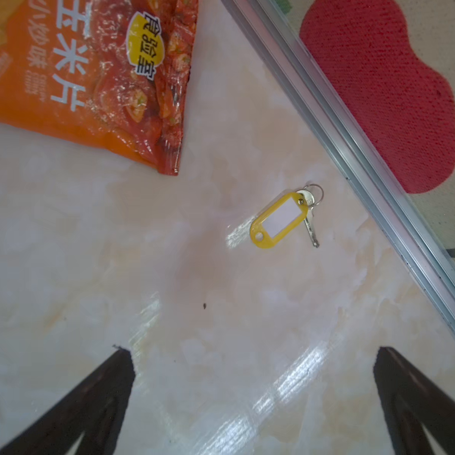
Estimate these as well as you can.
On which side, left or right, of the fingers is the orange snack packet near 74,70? From what I can see, left.
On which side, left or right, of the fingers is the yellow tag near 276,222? From what I can see, right.
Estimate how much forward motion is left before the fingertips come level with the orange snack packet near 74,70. 100 mm in the pointing direction.
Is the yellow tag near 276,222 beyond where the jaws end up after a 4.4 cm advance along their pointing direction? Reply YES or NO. YES
